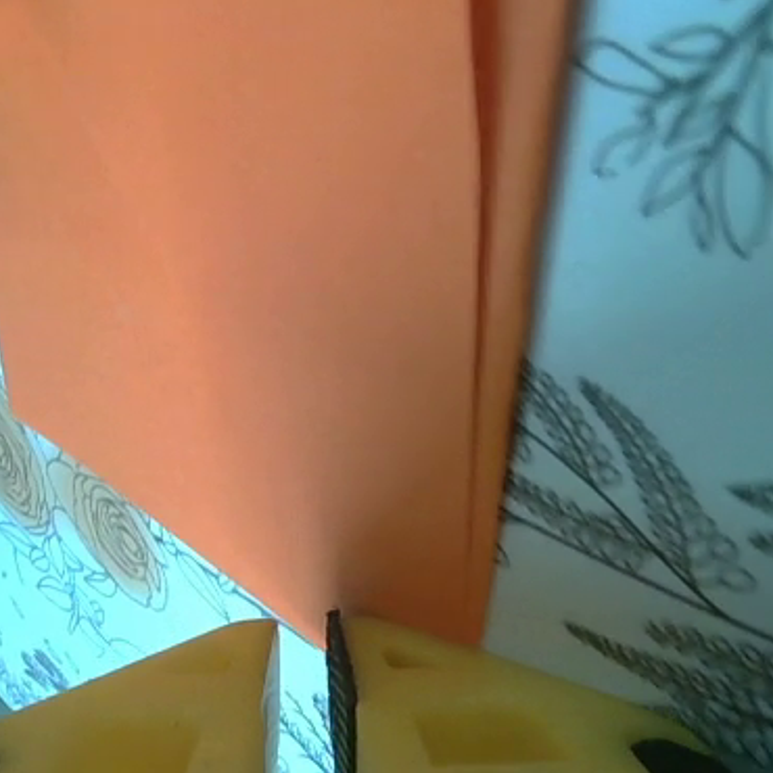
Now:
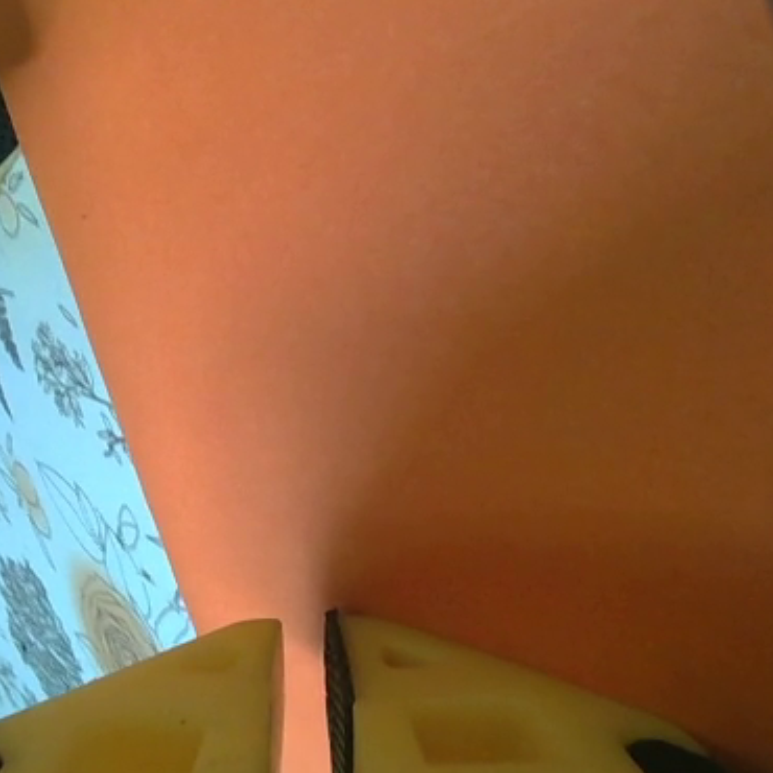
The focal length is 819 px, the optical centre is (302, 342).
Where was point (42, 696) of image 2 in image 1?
out of view
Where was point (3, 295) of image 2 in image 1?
out of view
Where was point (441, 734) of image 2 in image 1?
on the gripper
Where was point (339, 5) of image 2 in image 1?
out of view
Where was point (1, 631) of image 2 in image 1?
out of view
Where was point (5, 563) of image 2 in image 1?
out of view
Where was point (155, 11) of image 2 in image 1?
out of view
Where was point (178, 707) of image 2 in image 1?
on the gripper
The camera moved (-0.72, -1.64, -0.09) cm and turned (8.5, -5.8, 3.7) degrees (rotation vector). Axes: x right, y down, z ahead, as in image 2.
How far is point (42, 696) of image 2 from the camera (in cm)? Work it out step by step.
Match in image 1: out of view, so can't triangulate
Depth by eye ≈ 23.1 cm
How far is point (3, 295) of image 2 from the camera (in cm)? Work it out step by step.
Match in image 1: out of view, so can't triangulate
Depth by eye ≈ 14.9 cm
